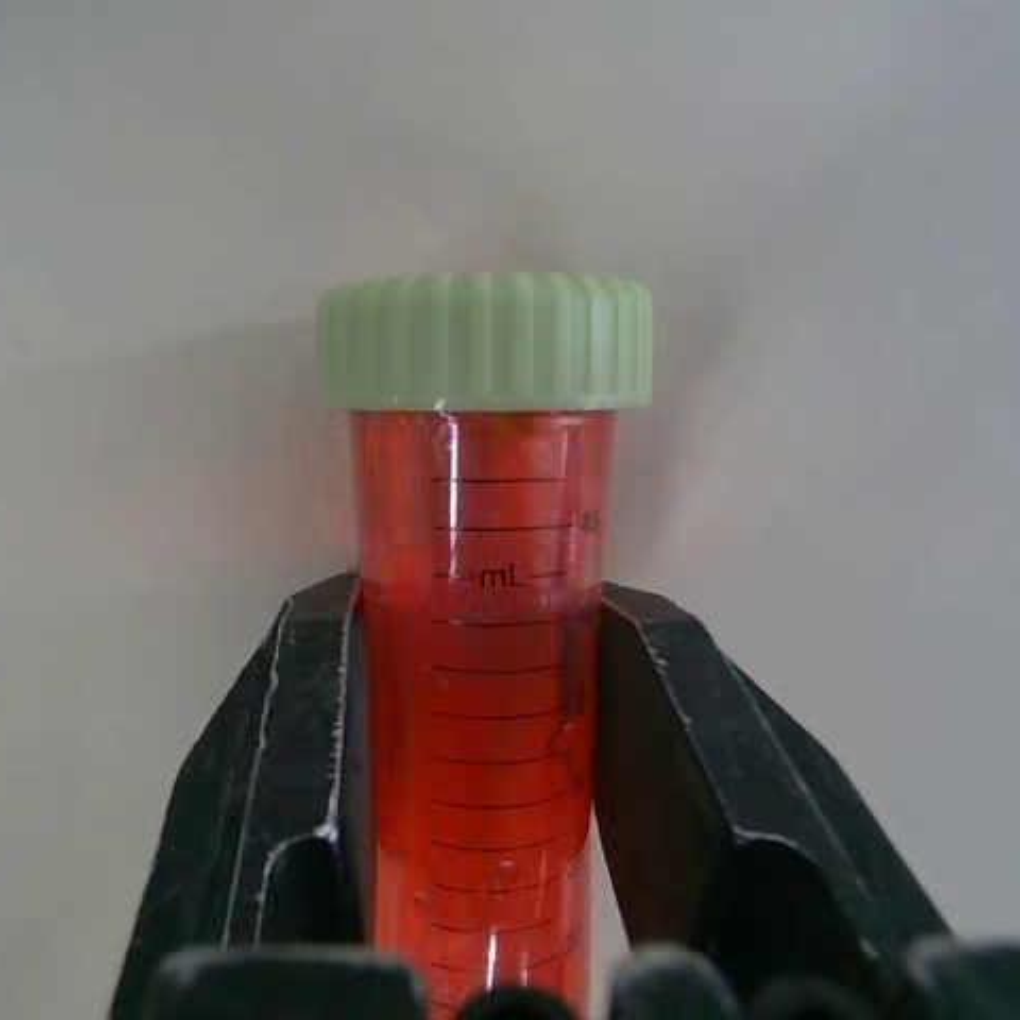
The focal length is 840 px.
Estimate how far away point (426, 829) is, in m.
0.089
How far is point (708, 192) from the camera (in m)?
0.104
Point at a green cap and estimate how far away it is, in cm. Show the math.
Position in the image: (464, 341)
Edges: (321, 341), (651, 341)
Size in the image = 651 - 321 = 330 px
True size ≈ 3.3 cm
Distance = focal length * true size / size in the image = 840 * 3.3 / 330 = 8.4 cm
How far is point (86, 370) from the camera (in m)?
0.109
